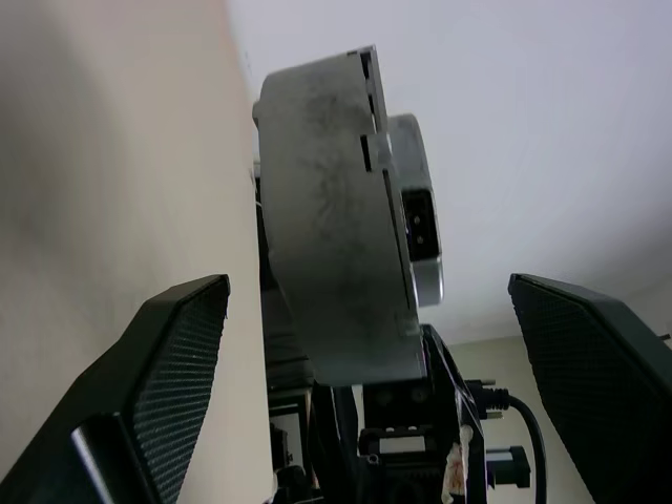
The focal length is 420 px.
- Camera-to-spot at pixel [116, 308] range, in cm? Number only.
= 20.0
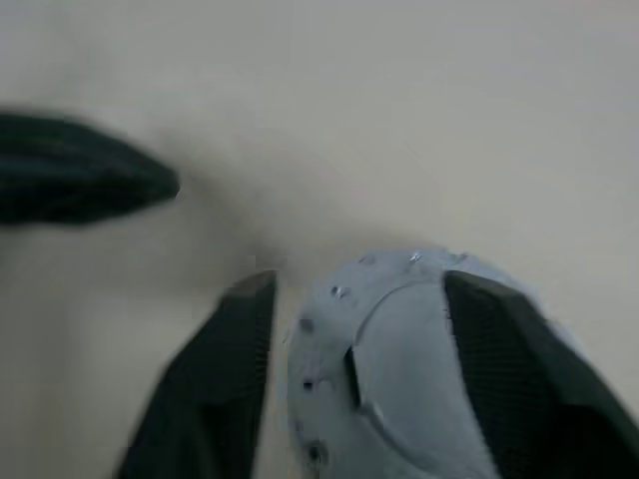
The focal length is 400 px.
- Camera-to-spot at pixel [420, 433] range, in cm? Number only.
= 9.2
